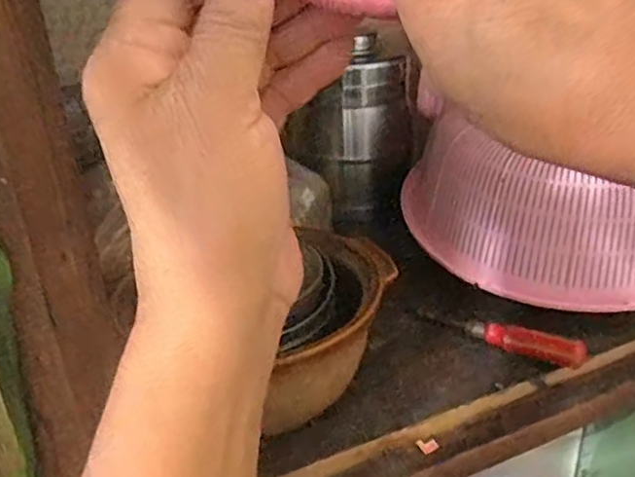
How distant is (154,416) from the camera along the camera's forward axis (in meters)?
0.184

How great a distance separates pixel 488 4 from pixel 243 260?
102 mm

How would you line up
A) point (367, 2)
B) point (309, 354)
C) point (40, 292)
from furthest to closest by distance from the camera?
point (309, 354), point (40, 292), point (367, 2)

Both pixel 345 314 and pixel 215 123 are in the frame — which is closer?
pixel 215 123

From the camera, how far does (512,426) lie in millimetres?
535

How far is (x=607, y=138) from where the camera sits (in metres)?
0.184

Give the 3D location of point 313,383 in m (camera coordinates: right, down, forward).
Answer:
(-0.003, 0.108, 0.473)

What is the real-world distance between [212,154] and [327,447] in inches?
14.94

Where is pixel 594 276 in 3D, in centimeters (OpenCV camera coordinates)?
(26.1, 3.6, 58.6)

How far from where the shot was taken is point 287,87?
9.43 inches

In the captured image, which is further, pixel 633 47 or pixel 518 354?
pixel 518 354

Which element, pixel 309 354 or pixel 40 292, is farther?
pixel 309 354

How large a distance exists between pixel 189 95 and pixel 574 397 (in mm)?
515

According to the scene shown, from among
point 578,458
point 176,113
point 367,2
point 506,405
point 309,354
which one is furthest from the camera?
point 578,458

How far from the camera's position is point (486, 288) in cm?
61.9

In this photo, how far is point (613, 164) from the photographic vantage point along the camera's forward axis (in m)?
0.189

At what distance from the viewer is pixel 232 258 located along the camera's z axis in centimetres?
18.1

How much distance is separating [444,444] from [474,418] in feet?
0.109

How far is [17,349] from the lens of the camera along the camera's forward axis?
27.4cm

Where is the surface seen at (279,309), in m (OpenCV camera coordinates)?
(-0.012, 0.023, 0.203)

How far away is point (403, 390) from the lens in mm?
543

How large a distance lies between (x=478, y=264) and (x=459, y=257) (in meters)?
0.023
